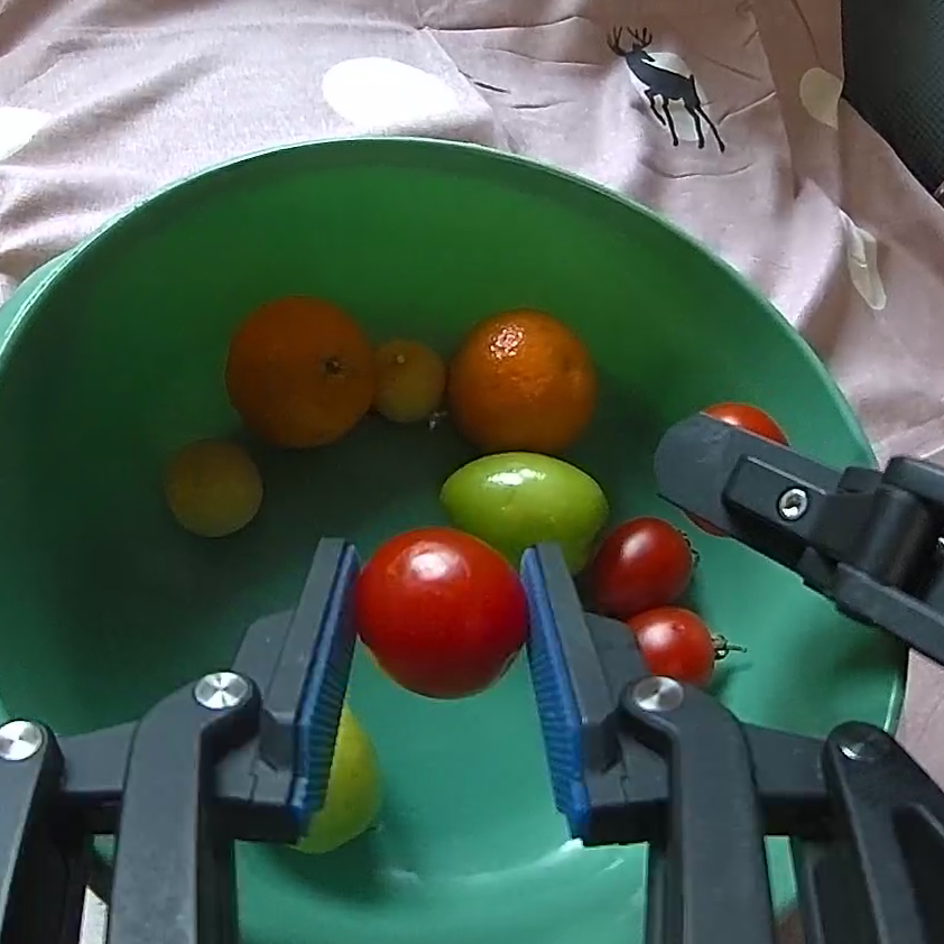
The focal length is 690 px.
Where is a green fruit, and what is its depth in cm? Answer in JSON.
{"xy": [525, 505], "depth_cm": 17.8}
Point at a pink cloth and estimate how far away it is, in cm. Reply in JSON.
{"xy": [222, 51], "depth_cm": 31.2}
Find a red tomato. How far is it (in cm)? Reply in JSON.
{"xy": [443, 611], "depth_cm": 10.4}
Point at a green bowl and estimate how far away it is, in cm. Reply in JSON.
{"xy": [54, 555], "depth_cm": 12.2}
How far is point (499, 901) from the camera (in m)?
0.127
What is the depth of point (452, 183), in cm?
18.7
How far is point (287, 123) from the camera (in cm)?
29.0
